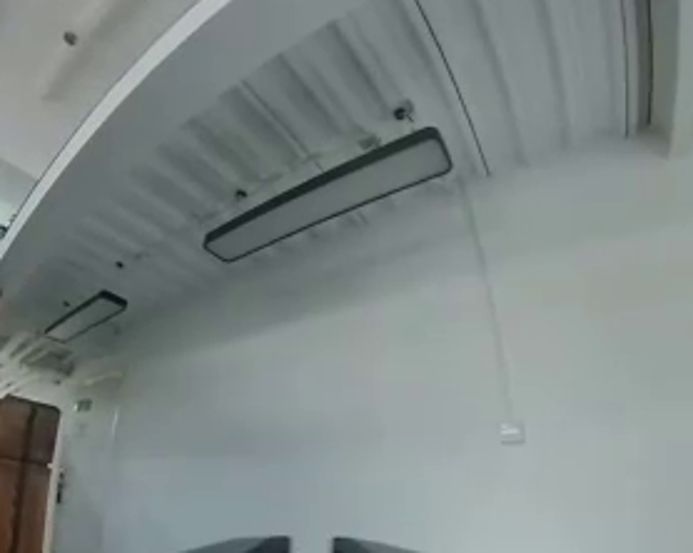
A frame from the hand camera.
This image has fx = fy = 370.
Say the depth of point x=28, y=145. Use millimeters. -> about 4729 millimeters
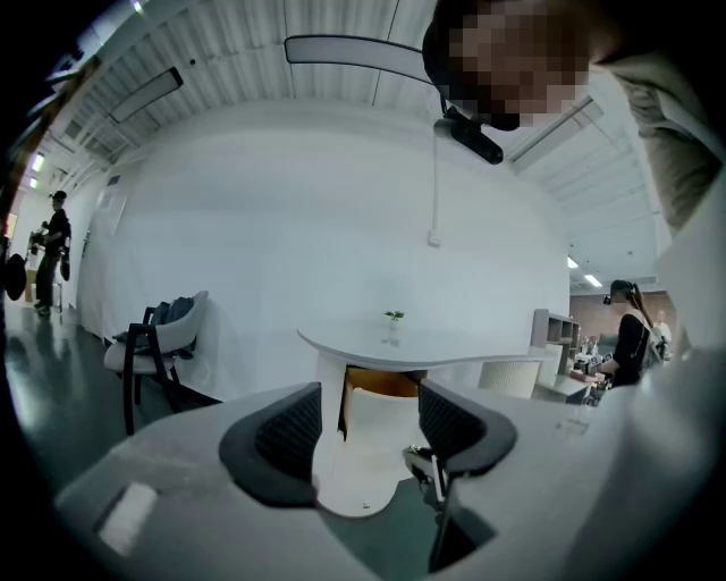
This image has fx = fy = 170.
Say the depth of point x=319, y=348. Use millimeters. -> about 348 millimeters
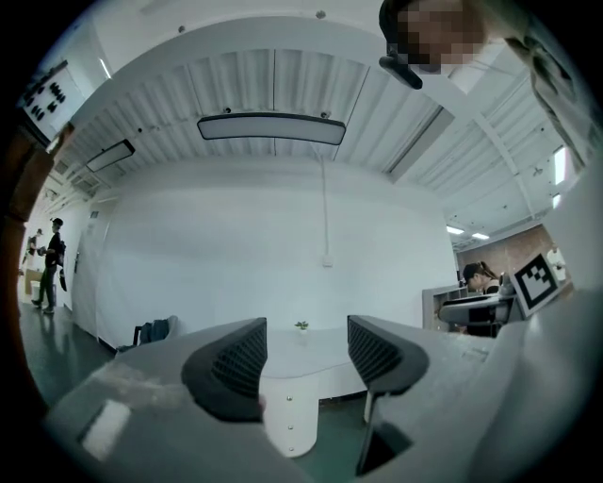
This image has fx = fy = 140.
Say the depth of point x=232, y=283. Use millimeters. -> about 1053 millimeters
